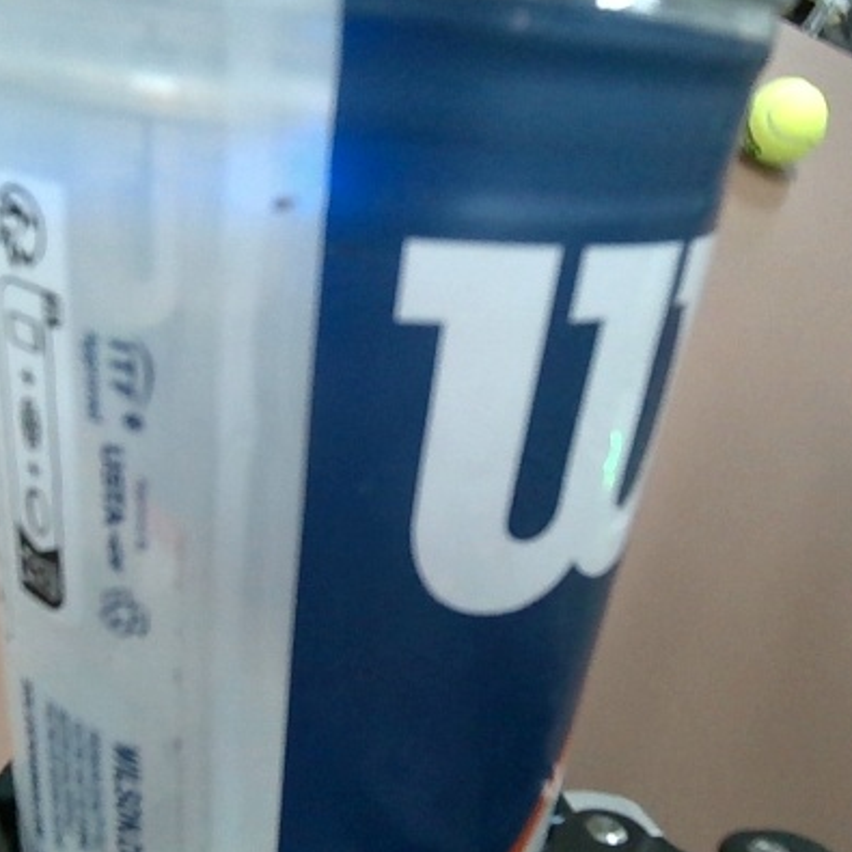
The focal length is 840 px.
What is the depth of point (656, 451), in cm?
48.5
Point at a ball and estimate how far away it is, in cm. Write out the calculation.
Pixel: (786, 126)
Endpoints: (786, 78), (786, 165)
Apparent size = 165 - 78 = 87 px
True size ~ 7.2 cm
Distance = focal length * true size / apparent size = 840 * 7.2 / 87 = 69.5 cm
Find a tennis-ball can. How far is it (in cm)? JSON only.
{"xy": [328, 210], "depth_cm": 5.5}
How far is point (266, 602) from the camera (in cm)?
6.8
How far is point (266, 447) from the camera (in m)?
0.062
